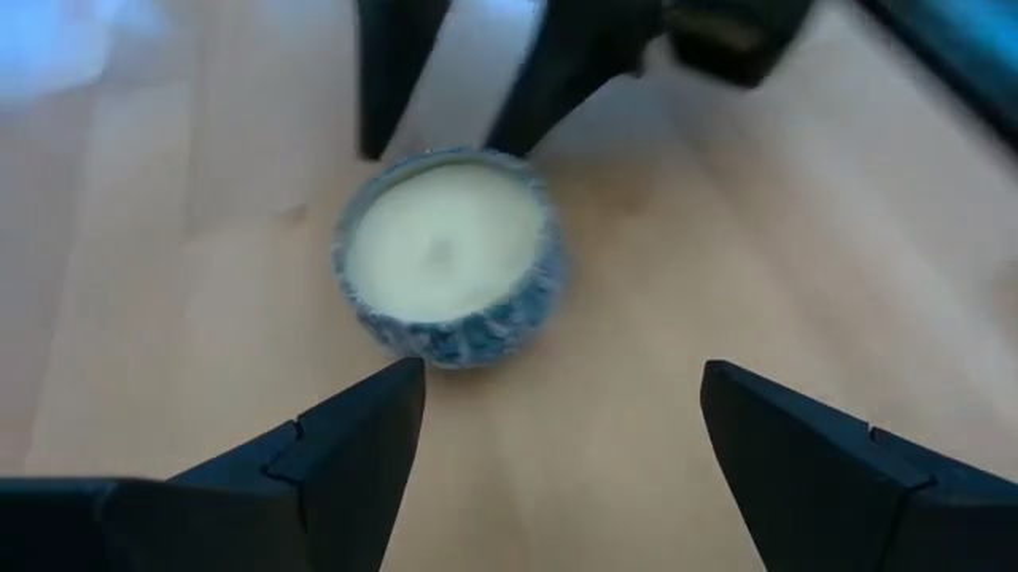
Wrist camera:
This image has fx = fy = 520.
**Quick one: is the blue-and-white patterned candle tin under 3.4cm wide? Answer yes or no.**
No

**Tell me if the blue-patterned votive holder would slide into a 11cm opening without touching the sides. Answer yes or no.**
Yes

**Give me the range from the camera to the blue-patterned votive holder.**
The blue-patterned votive holder sits about 12.8cm away.

